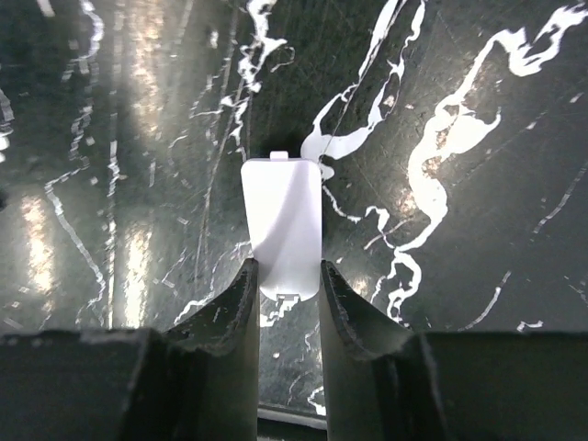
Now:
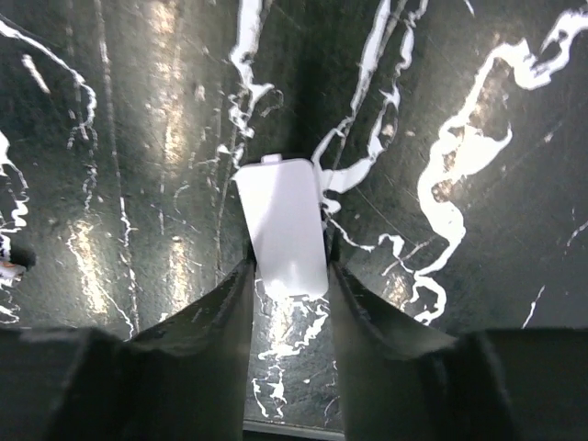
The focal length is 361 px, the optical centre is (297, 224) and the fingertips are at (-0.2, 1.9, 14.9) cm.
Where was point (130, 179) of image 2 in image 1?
[125, 122]
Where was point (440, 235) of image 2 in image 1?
[423, 212]
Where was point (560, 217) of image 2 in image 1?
[532, 204]
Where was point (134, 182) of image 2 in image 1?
[130, 126]
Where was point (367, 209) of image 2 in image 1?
[359, 179]
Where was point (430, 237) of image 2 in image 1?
[414, 213]
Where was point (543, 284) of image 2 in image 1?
[509, 269]
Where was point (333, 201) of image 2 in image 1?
[328, 167]
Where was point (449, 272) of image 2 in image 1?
[427, 250]
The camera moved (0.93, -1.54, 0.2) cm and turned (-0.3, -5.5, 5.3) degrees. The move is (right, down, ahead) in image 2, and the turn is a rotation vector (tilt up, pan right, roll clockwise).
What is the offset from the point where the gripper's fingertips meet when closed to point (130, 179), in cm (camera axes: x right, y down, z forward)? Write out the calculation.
Match in image 1: (125, 122)
Lens distortion: small
Corrected for the turn = (125, 122) rotated by (0.3, 5.5, -5.3) degrees = (157, 138)
Disparity in y = 138 - 179 = -41 px
Pixels from centre = 138 - 224 = -86 px
Depth = (focal length · move down - pixels from centre · move ahead) / disparity = (361 · (-1.54) - (-86) · 0.2) / (-41) = (-555.94 - (-17.2)) / (-41) = -538.74 / (-41) = 13.1 cm
Right of the camera = (x - centre x) · depth / focal length = (130 - 297) · 13.1 / 361 = -6.1 cm
Down from the camera = (y - centre y) · depth / focal length = (179 - 224) · 13.1 / 361 = -1.6 cm
Offset = (right, down, depth) - fingertips = (-6.1, -1.6, 13.1) - (-0.2, 1.9, 14.9) = (-5.9, -3.5, -1.8) cm
Between the fingers? no
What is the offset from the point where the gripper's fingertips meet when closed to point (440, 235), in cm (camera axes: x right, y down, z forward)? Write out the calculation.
Match in image 1: (423, 212)
Lens distortion: small
Corrected for the turn = (423, 212) rotated by (0.3, 5.5, -5.3) degrees = (462, 196)
Disparity in y = 196 - 235 = -39 px
Pixels from centre = 196 - 224 = -28 px
Depth = (focal length · move down - pixels from centre · move ahead) / disparity = (361 · (-1.54) - (-28) · 0.2) / (-39) = (-555.94 - (-5.6)) / (-39) = -550.34 / (-39) = 14.1 cm
Right of the camera = (x - centre x) · depth / focal length = (440 - 297) · 14.1 / 361 = 5.6 cm
Down from the camera = (y - centre y) · depth / focal length = (235 - 224) · 14.1 / 361 = 0.4 cm
Offset = (right, down, depth) - fingertips = (5.6, 0.4, 14.1) - (-0.2, 1.9, 14.9) = (5.8, -1.5, -0.8) cm
Between the fingers? no
